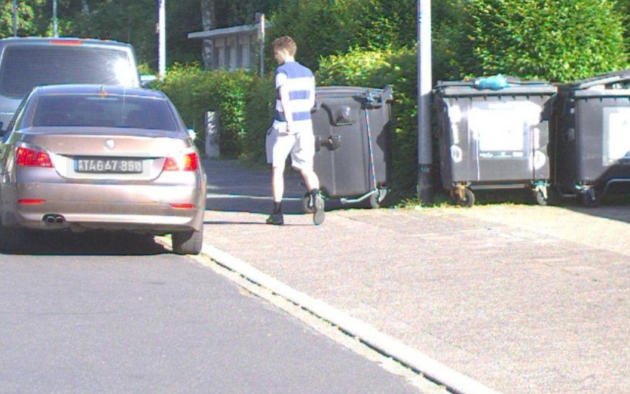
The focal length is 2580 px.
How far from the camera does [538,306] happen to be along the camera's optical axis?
17.1 m

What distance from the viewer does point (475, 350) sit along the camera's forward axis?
49.0 feet

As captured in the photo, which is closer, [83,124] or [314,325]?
[314,325]

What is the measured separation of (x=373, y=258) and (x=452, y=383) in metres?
8.37

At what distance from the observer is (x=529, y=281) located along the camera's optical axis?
63.0 ft

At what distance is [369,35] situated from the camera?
1433 inches

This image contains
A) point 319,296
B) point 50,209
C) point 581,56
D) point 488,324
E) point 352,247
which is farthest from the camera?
point 581,56

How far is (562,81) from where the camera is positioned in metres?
27.6

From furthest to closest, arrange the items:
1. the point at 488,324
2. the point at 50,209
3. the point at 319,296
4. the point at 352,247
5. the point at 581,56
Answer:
1. the point at 581,56
2. the point at 352,247
3. the point at 50,209
4. the point at 319,296
5. the point at 488,324

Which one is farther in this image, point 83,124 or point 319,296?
point 83,124

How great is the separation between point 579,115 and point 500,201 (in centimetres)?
159

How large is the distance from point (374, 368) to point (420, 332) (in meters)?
2.05

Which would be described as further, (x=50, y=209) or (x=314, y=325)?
(x=50, y=209)

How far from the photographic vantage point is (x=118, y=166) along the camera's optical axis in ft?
71.3

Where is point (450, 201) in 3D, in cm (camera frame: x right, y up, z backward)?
(145, -5, -2765)

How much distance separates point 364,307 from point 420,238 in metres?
6.17

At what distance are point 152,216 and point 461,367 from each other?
782 cm

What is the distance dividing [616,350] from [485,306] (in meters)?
2.67

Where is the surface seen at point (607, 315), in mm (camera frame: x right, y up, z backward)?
(1856, -750, -16434)

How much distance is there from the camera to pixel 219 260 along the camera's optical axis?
74.3 feet

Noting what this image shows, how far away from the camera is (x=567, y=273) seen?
63.6 feet

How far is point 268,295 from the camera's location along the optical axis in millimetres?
18988

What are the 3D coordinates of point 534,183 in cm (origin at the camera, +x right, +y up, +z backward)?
(229, 15, -2698)
